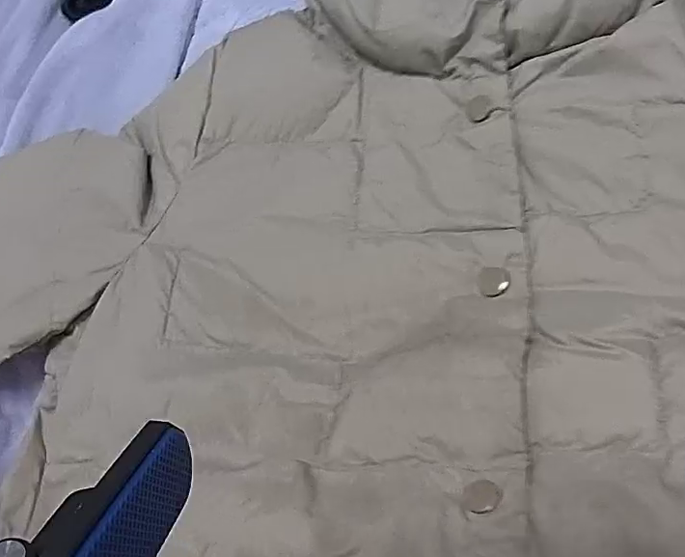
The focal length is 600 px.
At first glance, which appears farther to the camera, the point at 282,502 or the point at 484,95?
the point at 484,95

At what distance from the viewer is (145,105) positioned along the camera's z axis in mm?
414

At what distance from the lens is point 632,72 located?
269mm

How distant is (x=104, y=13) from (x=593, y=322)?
0.48 m

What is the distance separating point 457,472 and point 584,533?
56 mm

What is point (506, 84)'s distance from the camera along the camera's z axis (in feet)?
0.98

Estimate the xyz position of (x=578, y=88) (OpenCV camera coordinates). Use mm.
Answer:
(122, -101, 283)

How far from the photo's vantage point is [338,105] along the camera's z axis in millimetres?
333

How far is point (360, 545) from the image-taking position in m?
0.22

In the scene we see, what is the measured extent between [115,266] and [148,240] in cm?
2.5

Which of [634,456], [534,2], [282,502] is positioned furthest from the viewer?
[534,2]

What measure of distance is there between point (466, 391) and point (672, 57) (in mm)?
202

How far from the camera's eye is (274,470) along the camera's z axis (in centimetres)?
24.8

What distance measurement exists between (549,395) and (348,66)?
8.65 inches

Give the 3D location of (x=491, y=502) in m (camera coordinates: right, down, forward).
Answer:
(0.056, 0.088, 0.214)

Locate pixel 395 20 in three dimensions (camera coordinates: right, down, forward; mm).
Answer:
(26, -144, 311)

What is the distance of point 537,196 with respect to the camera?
0.28 metres

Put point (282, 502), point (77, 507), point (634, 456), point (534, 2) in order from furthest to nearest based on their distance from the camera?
point (534, 2) → point (282, 502) → point (634, 456) → point (77, 507)

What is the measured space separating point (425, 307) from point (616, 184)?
0.11 metres

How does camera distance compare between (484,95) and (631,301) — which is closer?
(631,301)

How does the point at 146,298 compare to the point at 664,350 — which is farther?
the point at 146,298

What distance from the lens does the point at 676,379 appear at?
21.6 cm

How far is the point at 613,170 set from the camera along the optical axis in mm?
268
